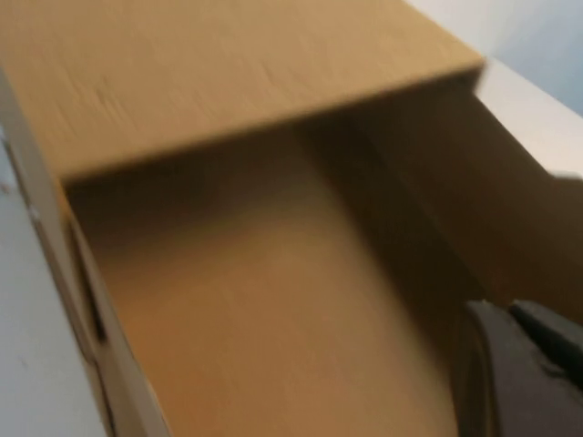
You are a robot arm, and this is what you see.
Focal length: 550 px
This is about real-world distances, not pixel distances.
From pixel (521, 373), how far is pixel (15, 290)? A rough figure will do. 0.58 metres.
Camera distance of pixel (507, 360)? A rough figure will do. 0.08 metres.
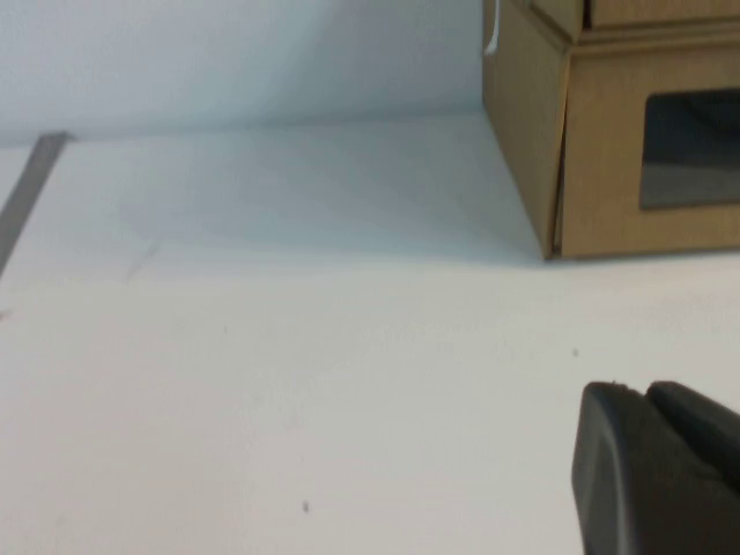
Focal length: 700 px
From pixel (591, 152), how far is pixel (552, 175)? A rough figure will do. 0.03 metres.
Camera distance of pixel (552, 175)? A rough figure will do. 0.43 metres.
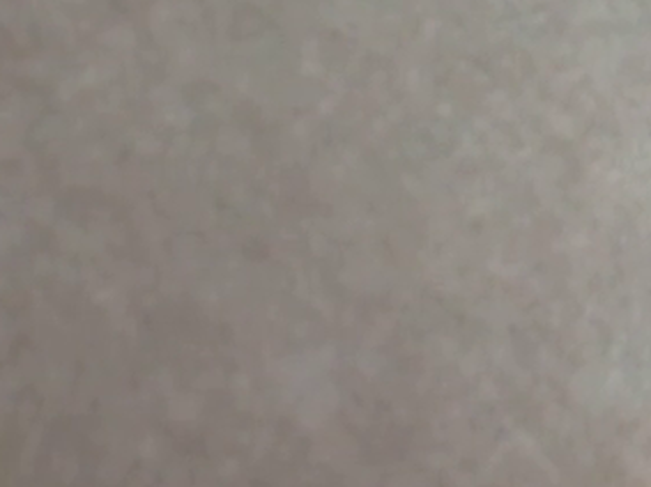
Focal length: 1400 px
From pixel (111, 281), how far is pixel (371, 352)? A rough figure will do. 0.02 metres.
Camera distance of pixel (596, 352)? A rough figure will do. 0.13 metres.
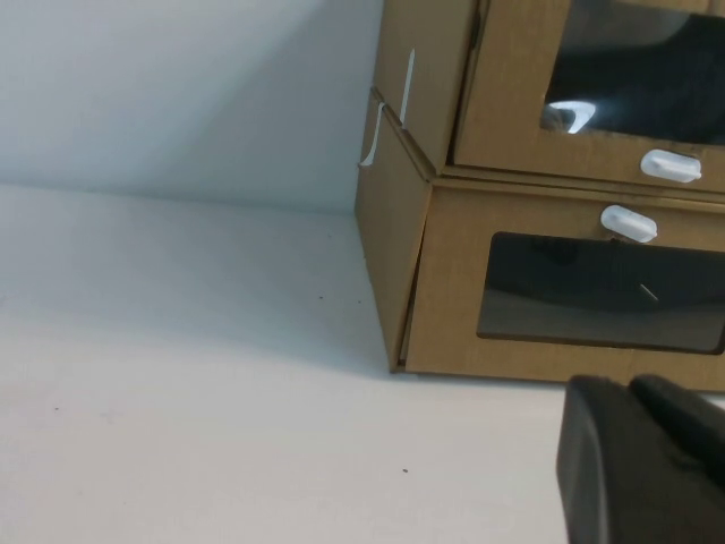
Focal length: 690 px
From pixel (667, 18), how far is pixel (455, 43)? A rough figure will do. 0.12 metres.
Camera distance of pixel (667, 18)? A rough figure will do. 0.40 metres.
